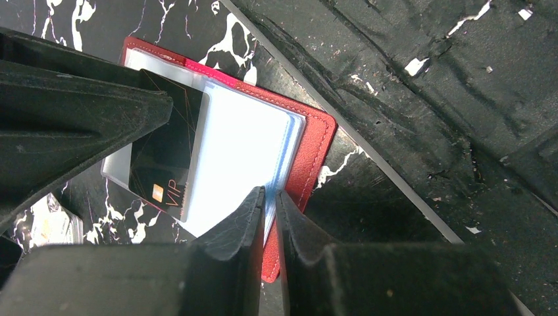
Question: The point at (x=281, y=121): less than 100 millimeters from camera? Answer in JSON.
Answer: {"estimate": false}

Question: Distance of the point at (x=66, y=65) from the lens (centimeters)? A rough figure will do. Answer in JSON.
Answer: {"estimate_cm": 16}

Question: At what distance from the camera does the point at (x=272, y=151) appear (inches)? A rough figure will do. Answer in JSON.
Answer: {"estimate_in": 6}

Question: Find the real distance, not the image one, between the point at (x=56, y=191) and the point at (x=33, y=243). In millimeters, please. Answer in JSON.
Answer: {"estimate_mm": 111}

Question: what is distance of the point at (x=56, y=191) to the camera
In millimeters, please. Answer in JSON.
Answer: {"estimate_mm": 285}

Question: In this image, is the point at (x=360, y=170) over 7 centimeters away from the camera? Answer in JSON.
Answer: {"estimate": true}

